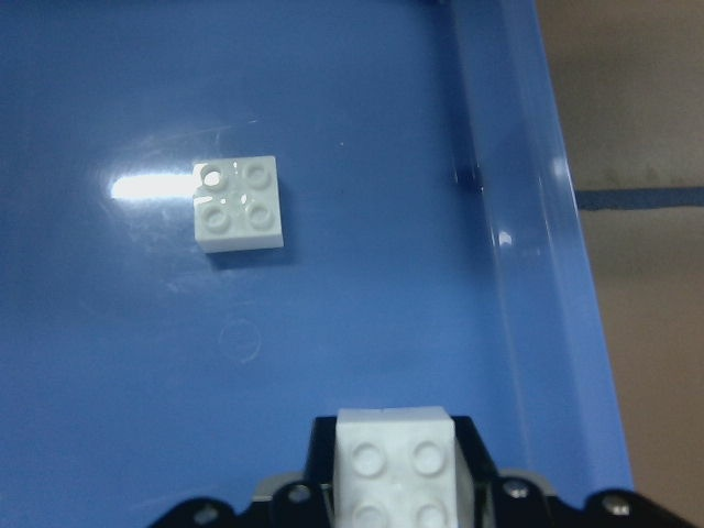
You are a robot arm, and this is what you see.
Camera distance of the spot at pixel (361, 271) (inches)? 8.1 in
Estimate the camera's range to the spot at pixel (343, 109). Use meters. 0.223 m
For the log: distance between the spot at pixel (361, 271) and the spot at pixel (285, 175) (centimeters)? 5.1 cm
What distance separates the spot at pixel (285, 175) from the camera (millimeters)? 214 mm
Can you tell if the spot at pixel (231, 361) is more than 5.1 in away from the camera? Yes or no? Yes
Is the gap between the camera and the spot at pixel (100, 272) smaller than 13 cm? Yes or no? No
